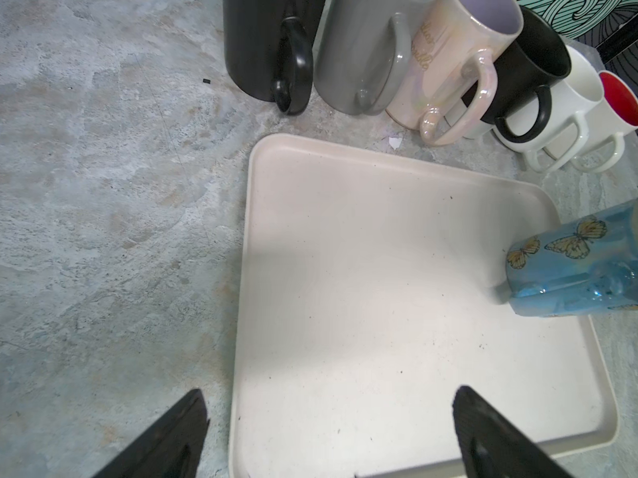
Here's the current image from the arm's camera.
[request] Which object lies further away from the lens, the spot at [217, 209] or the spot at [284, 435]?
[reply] The spot at [217, 209].
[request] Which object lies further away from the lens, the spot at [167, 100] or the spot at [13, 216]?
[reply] The spot at [167, 100].
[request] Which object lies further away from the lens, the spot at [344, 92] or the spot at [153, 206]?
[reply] The spot at [344, 92].
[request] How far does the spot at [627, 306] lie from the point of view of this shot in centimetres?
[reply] 19.8 centimeters.
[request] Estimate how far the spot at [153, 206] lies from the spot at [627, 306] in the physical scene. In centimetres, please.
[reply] 37.5 centimeters.
